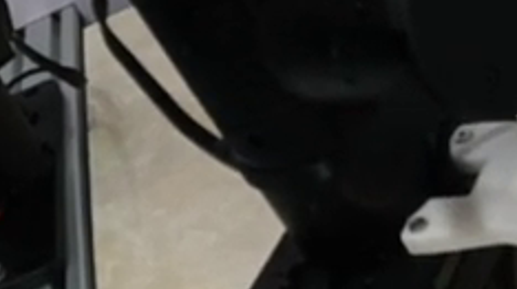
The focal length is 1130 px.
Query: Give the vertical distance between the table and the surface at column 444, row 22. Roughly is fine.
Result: roughly 201 millimeters
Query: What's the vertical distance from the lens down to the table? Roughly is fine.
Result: roughly 324 millimeters
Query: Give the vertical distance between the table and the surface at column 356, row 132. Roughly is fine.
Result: roughly 146 millimeters
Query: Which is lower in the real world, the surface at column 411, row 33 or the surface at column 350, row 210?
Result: the surface at column 350, row 210
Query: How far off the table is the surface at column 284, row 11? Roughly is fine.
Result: roughly 202 millimeters
